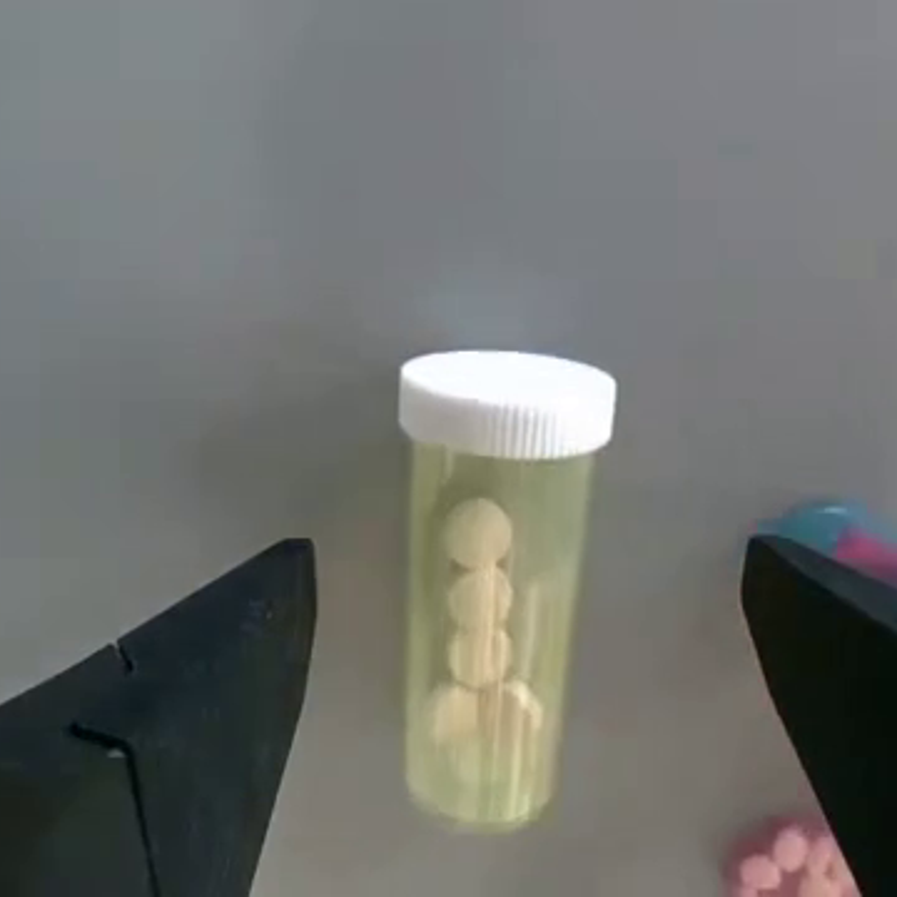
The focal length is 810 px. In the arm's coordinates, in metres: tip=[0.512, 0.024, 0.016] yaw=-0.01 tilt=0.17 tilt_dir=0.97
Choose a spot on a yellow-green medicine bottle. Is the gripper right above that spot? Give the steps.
Yellow-green medicine bottle: at (492, 611)
Where the gripper would land: (552, 580)
Gap right in the picture ~ -0.009 m
Gap up in the picture ~ -0.003 m
Picture right, in the arm's axes = (cos(yaw), sin(yaw)) = (cos(-0.01), sin(-0.01)) = (1.000, -0.010)
Picture up, in the arm's axes = (-sin(yaw), cos(yaw)) = (0.010, 1.000)
Move = gap right * picture right + gap up * picture up = -0.009 * (1.000, -0.010) + (-0.003) * (0.010, 1.000) = (-0.009, -0.003) m
Goal = tip + move = (0.512, 0.024) + (-0.009, -0.003) = (0.503, 0.021) m
Length of the move = sqrt((-0.009)**2 + (-0.003)**2) = 0.009 m
Lined up (within 0.02 m)? 0.009 < 0.02, so yes
